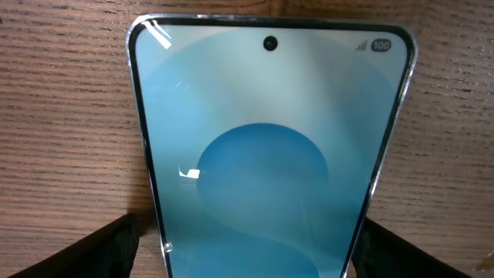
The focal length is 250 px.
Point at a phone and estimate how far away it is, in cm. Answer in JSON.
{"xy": [270, 95], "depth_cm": 6.5}
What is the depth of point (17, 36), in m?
0.067
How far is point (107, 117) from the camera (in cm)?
7.7
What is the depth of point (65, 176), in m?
0.087
